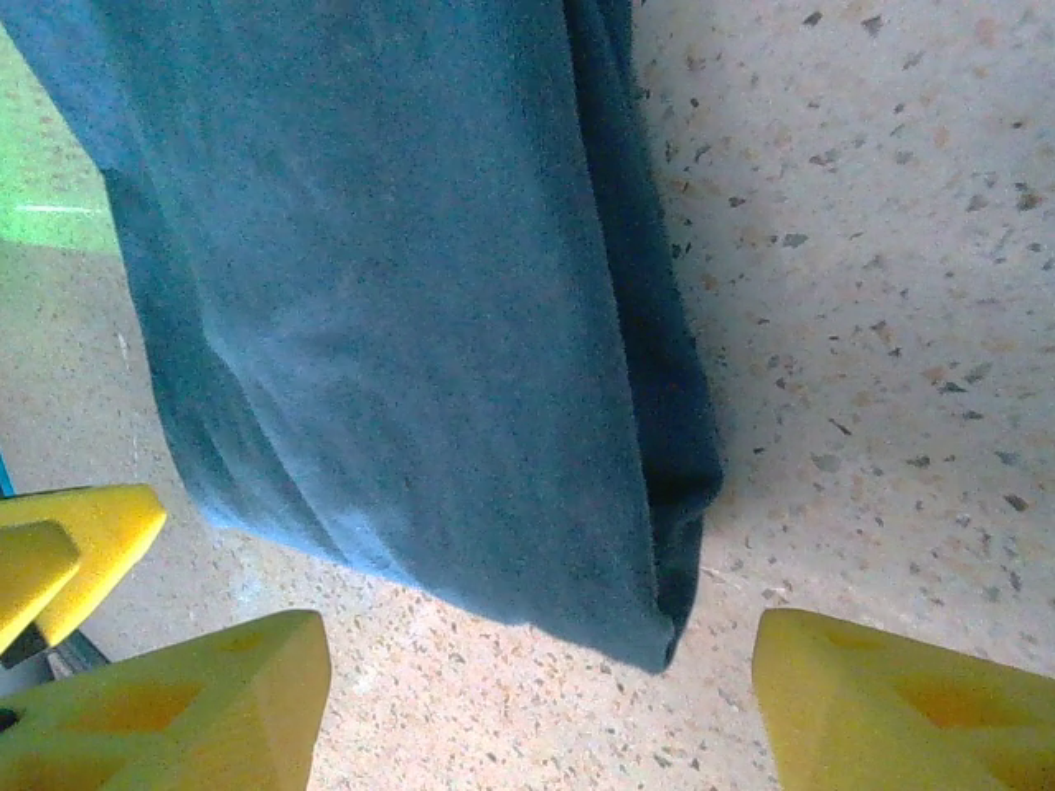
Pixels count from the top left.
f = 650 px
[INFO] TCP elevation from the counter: 5 cm
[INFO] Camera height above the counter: 11 cm
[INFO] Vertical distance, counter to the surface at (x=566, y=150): 2 cm
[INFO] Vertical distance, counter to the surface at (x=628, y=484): 2 cm
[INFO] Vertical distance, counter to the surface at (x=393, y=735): 0 cm
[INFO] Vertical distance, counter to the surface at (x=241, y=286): 3 cm
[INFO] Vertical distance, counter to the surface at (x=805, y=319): 0 cm
